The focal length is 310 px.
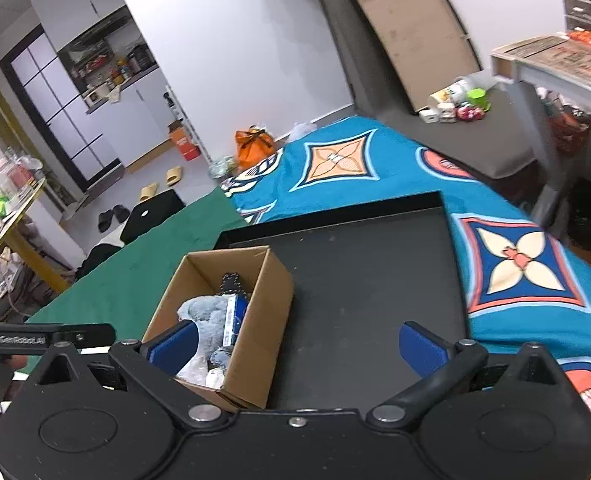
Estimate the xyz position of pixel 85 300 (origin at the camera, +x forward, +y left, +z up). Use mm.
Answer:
(688, 563, -159)

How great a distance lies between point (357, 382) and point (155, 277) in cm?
49.3

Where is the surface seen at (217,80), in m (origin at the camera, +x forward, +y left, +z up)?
(1.454, 0.407, 0.837)

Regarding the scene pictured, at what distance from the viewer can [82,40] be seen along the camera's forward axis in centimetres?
186.2

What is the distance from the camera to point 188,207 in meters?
0.791

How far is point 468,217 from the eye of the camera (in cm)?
43.1

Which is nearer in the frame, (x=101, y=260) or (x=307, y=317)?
(x=307, y=317)

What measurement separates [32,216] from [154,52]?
1184mm

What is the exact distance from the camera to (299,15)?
137.9cm

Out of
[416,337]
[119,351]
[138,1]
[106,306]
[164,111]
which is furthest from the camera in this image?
[164,111]

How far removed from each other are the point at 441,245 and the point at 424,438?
16.74 inches

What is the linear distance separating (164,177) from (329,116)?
1.312 m

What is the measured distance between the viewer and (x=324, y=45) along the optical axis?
5.033ft

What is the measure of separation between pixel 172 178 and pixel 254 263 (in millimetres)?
1846

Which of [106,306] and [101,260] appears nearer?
[106,306]

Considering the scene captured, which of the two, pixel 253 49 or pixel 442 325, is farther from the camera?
pixel 253 49

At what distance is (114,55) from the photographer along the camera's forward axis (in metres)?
2.265

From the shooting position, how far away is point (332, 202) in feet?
1.948

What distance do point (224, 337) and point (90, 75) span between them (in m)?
3.200

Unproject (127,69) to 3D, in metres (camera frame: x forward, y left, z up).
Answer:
(2.322, 1.577, 1.610)

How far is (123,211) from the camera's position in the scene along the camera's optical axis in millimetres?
2005

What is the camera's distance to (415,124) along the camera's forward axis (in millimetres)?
750

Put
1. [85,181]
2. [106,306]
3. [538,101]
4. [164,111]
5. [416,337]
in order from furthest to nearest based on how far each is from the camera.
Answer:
1. [85,181]
2. [164,111]
3. [106,306]
4. [538,101]
5. [416,337]
